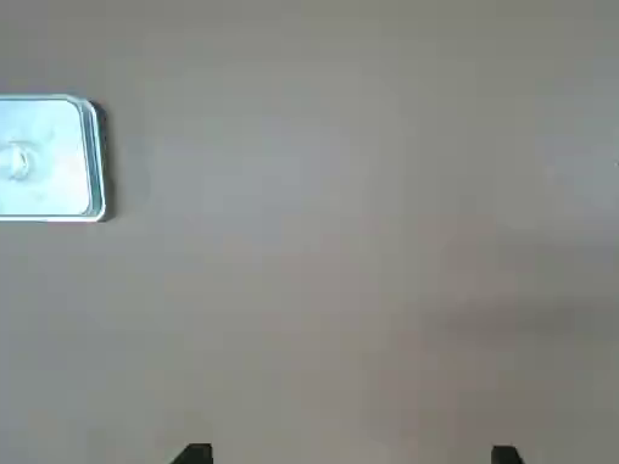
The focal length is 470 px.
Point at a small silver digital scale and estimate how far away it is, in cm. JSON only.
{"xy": [45, 157], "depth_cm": 60.5}
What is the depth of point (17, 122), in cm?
59.8
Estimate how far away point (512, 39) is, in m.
0.568
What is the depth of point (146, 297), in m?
0.646
